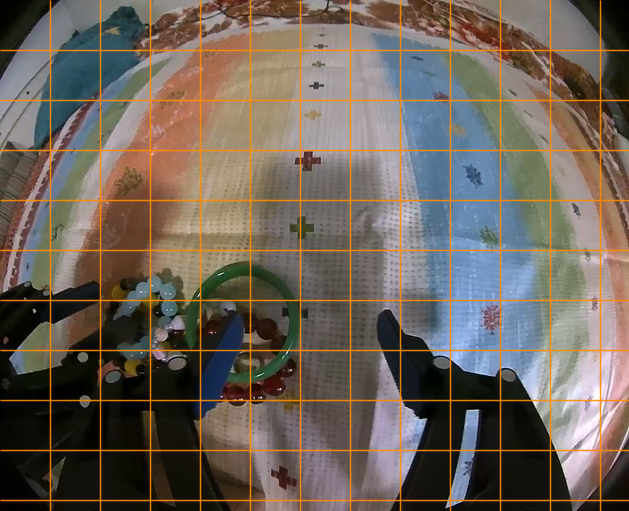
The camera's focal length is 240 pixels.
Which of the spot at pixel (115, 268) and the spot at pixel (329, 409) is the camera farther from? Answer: The spot at pixel (115, 268).
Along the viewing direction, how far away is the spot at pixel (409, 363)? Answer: 76 millimetres.
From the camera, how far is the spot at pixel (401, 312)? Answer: 139 millimetres.
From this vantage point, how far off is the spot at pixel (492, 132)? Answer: 189 millimetres.
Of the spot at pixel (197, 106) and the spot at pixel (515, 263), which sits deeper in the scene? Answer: The spot at pixel (197, 106).
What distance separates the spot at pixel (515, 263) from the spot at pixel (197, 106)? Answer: 355 millimetres.
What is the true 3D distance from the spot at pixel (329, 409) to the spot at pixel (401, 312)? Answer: 74 millimetres.
